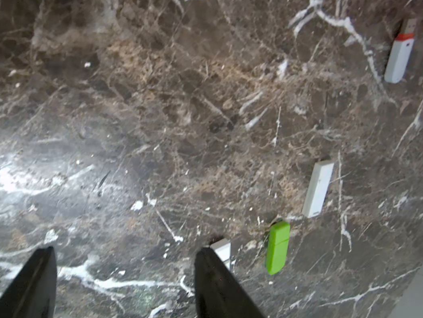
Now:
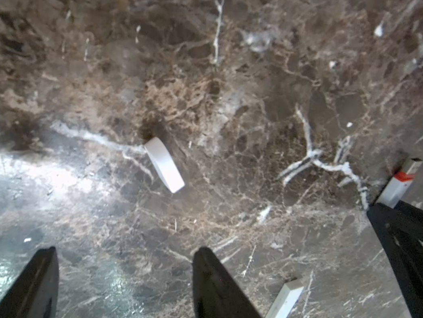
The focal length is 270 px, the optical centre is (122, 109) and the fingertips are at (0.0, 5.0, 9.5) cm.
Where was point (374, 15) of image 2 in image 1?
out of view
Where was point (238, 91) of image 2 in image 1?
out of view
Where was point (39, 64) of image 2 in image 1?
out of view
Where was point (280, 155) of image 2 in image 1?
[286, 1]
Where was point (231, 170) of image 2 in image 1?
[247, 11]
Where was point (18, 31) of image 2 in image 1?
out of view
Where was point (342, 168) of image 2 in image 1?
[345, 23]
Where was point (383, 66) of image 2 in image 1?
out of view
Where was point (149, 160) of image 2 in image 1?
out of view
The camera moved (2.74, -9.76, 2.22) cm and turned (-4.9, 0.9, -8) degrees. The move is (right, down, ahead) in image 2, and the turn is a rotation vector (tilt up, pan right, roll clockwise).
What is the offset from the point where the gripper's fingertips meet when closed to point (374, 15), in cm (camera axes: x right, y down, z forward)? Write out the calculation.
In image 1: out of view, so can't triangulate
Depth ≈ 14.0 cm
Right of the camera ≈ 13.1 cm
Down from the camera ≈ -4.6 cm
Offset = (right, down, depth) - fingertips = (13.1, -4.6, 14.0) - (0.0, 5.0, 9.5) = (13.1, -9.6, 4.5) cm
Is that point where the fingertips would close? no
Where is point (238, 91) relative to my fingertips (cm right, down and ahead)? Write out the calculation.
In image 1: out of view, so can't triangulate
Depth ≈ 13.2 cm
Right of the camera = (x - centre x) × depth / focal length = (238 - 122) × 13.2 / 270 = 5.7 cm
Down from the camera = (y - centre y) × depth / focal length = (91 - 109) × 13.2 / 270 = -0.9 cm
Offset = (right, down, depth) - fingertips = (5.7, -0.9, 13.2) - (0.0, 5.0, 9.5) = (5.7, -5.9, 3.7) cm
Is that point where the fingertips would close? no
